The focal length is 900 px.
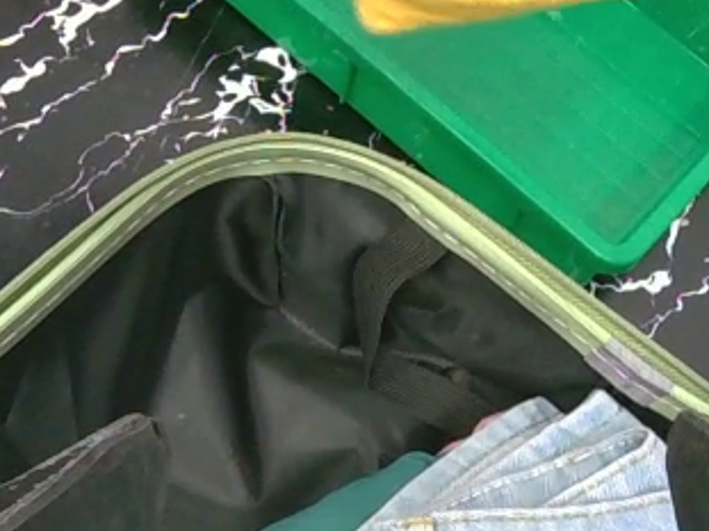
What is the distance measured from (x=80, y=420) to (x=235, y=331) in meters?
0.084

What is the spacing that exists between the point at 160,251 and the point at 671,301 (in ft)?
0.978

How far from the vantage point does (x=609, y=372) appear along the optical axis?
1.158 ft

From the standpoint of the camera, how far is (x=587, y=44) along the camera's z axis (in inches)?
23.37

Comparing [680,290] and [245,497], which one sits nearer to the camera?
[245,497]

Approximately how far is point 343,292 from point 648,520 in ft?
0.542

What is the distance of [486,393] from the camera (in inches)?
16.17

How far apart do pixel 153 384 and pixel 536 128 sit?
0.950 ft

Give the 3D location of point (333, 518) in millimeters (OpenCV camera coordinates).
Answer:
(-8, 98, 341)

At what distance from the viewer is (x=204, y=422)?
0.397 metres

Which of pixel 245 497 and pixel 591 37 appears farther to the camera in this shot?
pixel 591 37

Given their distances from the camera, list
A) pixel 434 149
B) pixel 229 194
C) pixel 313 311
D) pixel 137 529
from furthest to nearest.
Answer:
1. pixel 434 149
2. pixel 313 311
3. pixel 229 194
4. pixel 137 529

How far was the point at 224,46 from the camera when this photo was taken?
1.792 ft

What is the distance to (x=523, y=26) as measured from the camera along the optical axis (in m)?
0.593

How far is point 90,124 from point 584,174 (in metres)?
0.287

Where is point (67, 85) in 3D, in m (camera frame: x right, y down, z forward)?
(-0.158, -0.099, 0.514)

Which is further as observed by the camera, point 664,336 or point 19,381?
point 664,336

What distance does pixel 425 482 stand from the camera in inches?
13.60

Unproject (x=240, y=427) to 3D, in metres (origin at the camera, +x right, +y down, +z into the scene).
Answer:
(-0.050, 0.073, 0.401)

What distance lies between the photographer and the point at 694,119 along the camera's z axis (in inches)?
22.66

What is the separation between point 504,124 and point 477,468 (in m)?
0.266

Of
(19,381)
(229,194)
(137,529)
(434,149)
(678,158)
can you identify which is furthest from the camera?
(678,158)

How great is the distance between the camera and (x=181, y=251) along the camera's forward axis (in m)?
0.374
